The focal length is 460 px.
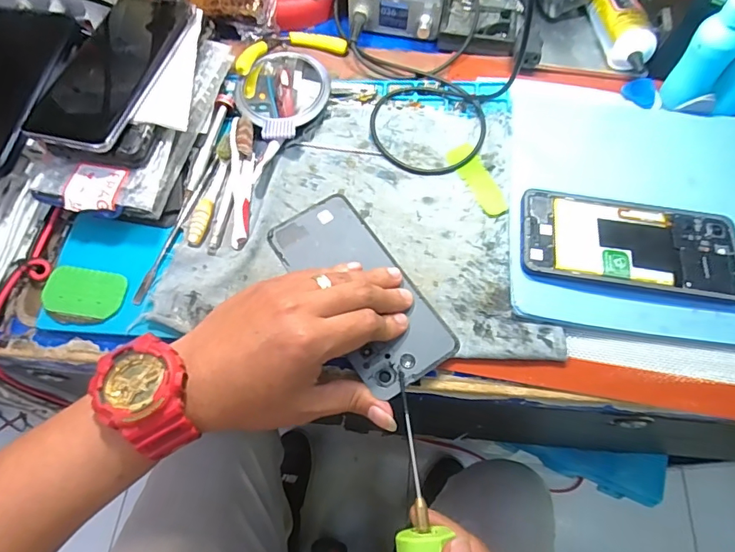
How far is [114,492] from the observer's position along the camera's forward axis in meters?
0.263

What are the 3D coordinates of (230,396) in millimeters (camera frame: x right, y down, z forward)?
(-78, 69, 264)

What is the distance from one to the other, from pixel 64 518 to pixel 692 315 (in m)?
0.413

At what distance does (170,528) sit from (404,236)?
38.0cm

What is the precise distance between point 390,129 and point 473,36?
132 mm

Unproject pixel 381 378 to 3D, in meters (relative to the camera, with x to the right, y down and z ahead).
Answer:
(0.010, 0.068, 0.309)

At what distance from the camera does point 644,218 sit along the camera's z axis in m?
0.348

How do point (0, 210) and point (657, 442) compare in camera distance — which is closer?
point (0, 210)

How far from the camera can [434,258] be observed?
0.348 meters

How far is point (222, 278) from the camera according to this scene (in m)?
0.336

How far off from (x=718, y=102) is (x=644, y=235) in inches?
6.23

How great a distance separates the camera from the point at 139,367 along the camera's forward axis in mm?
264

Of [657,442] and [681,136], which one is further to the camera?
[657,442]

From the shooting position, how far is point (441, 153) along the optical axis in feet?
1.279

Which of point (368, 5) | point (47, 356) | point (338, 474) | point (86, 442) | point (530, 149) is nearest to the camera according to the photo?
point (86, 442)

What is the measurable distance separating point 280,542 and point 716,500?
970mm

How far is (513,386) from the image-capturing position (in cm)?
31.8

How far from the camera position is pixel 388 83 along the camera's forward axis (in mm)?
420

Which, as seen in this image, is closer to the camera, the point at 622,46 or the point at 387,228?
the point at 387,228

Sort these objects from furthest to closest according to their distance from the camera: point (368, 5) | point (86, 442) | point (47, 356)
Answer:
point (368, 5), point (47, 356), point (86, 442)

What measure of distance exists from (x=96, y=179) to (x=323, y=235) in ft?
0.557

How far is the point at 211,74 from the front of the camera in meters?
0.394

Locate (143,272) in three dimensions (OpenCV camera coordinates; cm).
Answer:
(-16.6, -0.2, 34.5)
